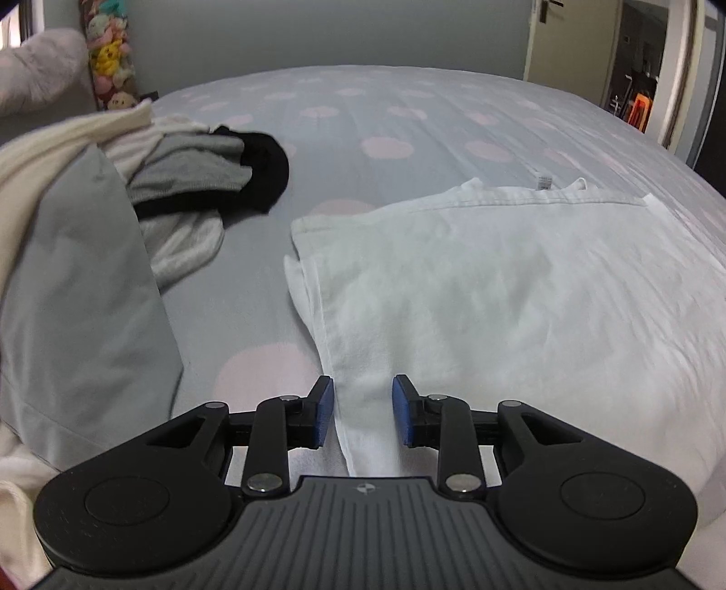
the spot at (238, 62)/the spot at (464, 303) closer to camera = The spot at (464, 303)
the spot at (488, 427)/the spot at (392, 271) closer to camera = The spot at (488, 427)
the spot at (537, 332)/the spot at (327, 37) closer to camera = The spot at (537, 332)
estimated depth of the spot at (311, 41) = 141.3 centimetres
est. distance the spot at (488, 427) to the spot at (238, 62) = 207.0 centimetres
